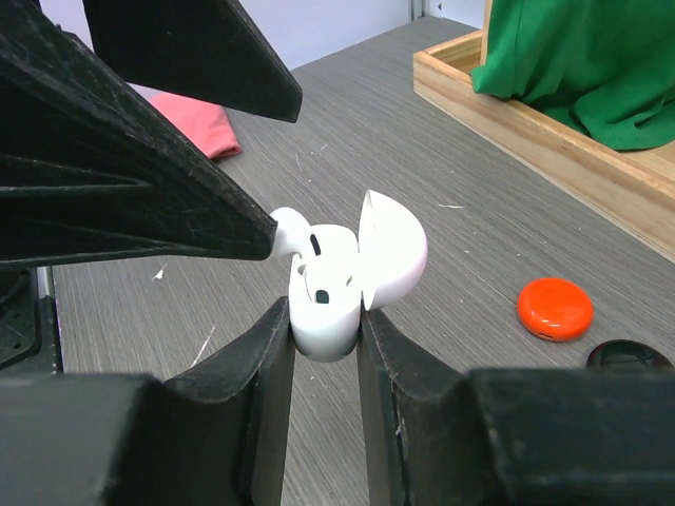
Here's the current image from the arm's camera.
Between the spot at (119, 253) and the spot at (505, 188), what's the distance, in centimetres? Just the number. 38.1
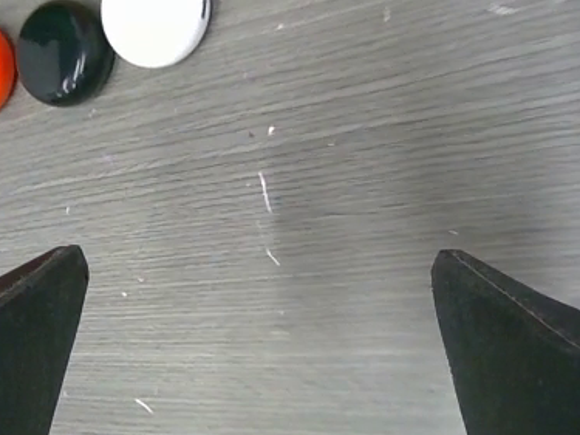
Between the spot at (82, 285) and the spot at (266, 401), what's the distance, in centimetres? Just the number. 11.9
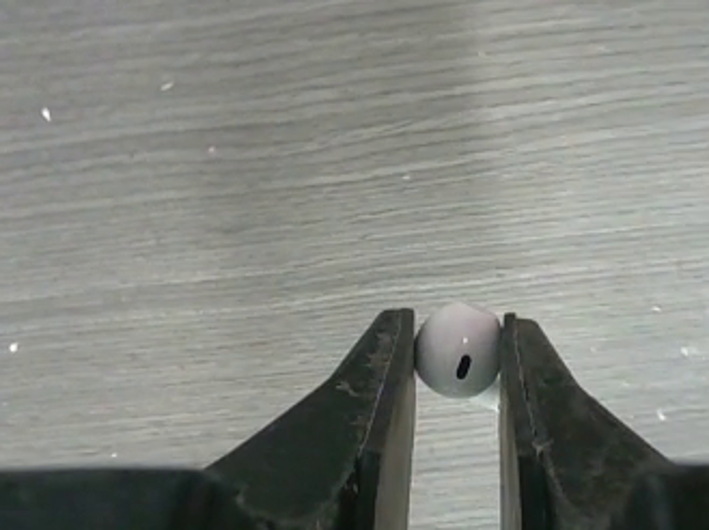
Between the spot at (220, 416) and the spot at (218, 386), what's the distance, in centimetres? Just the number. 1.0
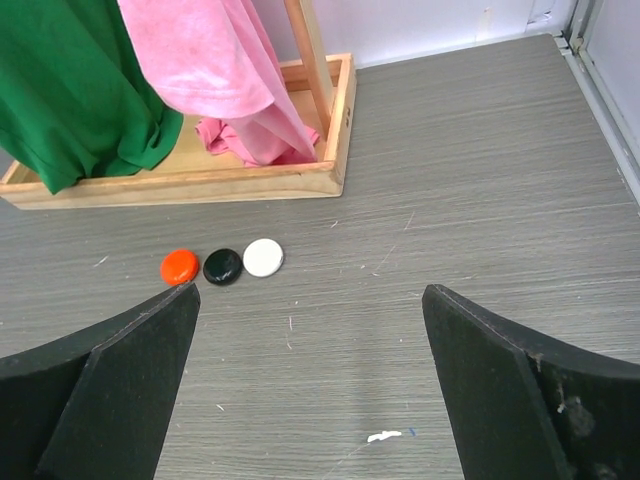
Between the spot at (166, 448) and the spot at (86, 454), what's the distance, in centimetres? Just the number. 37.8
